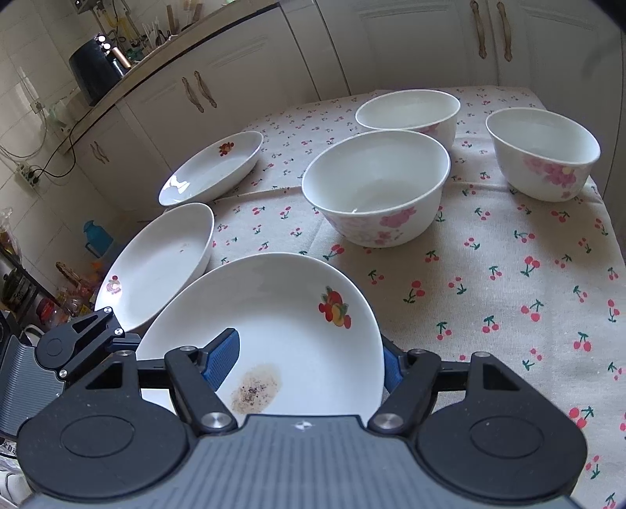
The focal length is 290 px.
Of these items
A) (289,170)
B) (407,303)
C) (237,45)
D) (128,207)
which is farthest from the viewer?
(128,207)

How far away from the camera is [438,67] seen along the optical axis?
1.607 ft

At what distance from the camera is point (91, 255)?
1424 mm

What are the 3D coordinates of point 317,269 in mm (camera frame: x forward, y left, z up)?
(155, -8, -1)

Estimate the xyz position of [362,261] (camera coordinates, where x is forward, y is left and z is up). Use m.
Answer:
(0.214, -0.044, 0.005)

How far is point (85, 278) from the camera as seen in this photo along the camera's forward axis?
128.4 centimetres

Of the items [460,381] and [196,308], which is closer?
[460,381]

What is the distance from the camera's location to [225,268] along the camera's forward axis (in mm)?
180

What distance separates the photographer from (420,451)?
0.046m

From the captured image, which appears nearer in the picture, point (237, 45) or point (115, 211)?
point (237, 45)

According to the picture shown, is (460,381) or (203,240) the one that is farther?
(203,240)

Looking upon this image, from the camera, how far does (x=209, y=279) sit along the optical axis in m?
0.183

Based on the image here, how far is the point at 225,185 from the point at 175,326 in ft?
0.707

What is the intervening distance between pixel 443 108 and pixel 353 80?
0.456 metres

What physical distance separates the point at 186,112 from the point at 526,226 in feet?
3.302

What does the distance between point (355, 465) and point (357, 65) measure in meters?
0.743

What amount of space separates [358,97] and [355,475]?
52.8cm

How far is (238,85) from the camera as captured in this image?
2.302 ft

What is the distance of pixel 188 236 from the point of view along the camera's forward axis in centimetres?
32.6

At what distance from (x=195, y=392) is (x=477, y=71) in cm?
74.2

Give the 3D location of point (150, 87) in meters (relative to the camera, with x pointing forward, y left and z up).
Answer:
(0.763, 0.530, 0.631)

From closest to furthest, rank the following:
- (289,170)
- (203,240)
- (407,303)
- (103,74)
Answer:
1. (407,303)
2. (203,240)
3. (289,170)
4. (103,74)

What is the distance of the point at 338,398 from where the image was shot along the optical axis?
0.120 meters
